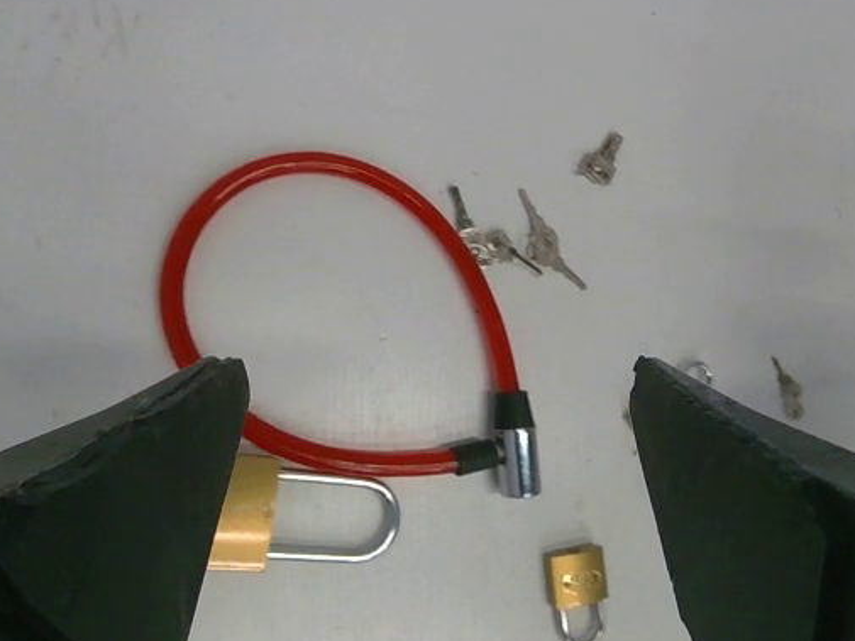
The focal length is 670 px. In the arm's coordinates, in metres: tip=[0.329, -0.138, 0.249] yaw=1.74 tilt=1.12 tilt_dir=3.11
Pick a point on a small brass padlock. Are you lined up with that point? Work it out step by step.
Small brass padlock: at (574, 572)
Going straight down, the gripper lands at: (276, 403)
Error right in the image ~ 0.177 m
Error up in the image ~ -0.096 m
Image right, in the arm's axes = (cos(yaw), sin(yaw)) = (cos(1.74), sin(1.74)) = (-0.168, 0.986)
Image up, in the arm's axes = (-sin(yaw), cos(yaw)) = (-0.986, -0.168)
Move = error right * image right + error up * image up = 0.177 * (-0.168, 0.986) + (-0.096) * (-0.986, -0.168) = (0.065, 0.191) m
New position = tip + move = (0.329, -0.138) + (0.065, 0.191) = (0.394, 0.053) m
Length of the move = sqrt(0.065**2 + 0.191**2) = 0.202 m
Lined up (within 0.02 m)? 0.202 >= 0.02, so no
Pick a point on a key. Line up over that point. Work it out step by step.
Key: at (544, 247)
Going straight down, the gripper lands at: (276, 403)
Error right in the image ~ 0.163 m
Error up in the image ~ 0.102 m
Image right, in the arm's axes = (cos(yaw), sin(yaw)) = (cos(1.74), sin(1.74)) = (-0.168, 0.986)
Image up, in the arm's axes = (-sin(yaw), cos(yaw)) = (-0.986, -0.168)
Move = error right * image right + error up * image up = 0.163 * (-0.168, 0.986) + 0.102 * (-0.986, -0.168) = (-0.128, 0.144) m
New position = tip + move = (0.329, -0.138) + (-0.128, 0.144) = (0.201, 0.006) m
Length of the move = sqrt((-0.128)**2 + 0.144**2) = 0.193 m
Lined up already (within 0.02 m)? 0.193 >= 0.02, so no
